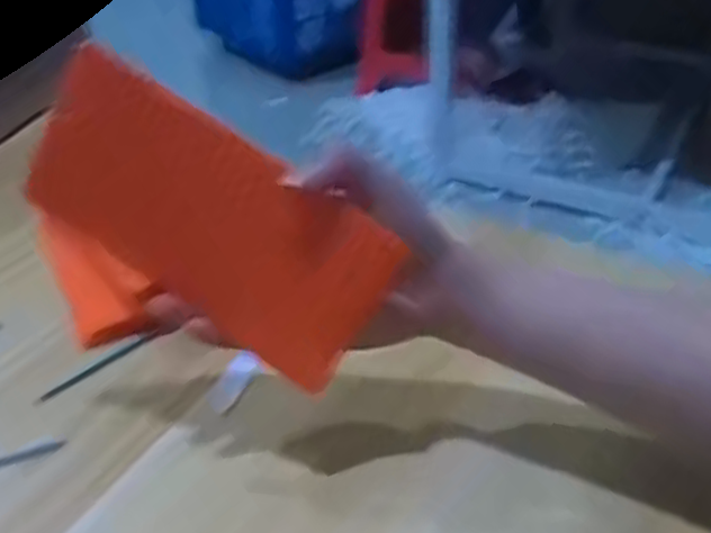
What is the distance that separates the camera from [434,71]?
2311 millimetres

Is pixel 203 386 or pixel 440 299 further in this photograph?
pixel 203 386

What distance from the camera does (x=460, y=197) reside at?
2.339 metres

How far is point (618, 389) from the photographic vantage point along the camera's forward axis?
0.391 m

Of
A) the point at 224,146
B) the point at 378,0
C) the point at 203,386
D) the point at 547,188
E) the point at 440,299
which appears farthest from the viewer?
the point at 378,0

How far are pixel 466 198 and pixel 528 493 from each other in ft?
6.452

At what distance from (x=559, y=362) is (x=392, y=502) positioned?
11.9 cm

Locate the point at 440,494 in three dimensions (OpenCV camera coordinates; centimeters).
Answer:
(4.7, 12.5, 41.6)

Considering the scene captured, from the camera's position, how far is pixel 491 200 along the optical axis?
2215 millimetres

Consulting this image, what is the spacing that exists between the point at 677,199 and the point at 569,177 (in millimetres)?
360

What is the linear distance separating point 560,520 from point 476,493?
0.149ft

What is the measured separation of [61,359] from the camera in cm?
52.4

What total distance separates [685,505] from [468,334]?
0.508 feet

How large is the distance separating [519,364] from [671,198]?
6.005 feet

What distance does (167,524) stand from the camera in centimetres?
40.8

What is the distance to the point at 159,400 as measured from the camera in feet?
1.646

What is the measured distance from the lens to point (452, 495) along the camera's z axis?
414 mm

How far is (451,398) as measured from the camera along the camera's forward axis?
1.594 ft

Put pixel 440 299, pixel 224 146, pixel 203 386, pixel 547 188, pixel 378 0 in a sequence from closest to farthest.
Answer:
pixel 224 146 → pixel 440 299 → pixel 203 386 → pixel 547 188 → pixel 378 0

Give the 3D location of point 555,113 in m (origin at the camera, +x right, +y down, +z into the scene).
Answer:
(0.678, -0.521, 2.577)

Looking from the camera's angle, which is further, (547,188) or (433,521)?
(547,188)

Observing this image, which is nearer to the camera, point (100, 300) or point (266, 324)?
point (266, 324)

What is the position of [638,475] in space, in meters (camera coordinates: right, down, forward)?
(0.162, 0.119, 0.434)
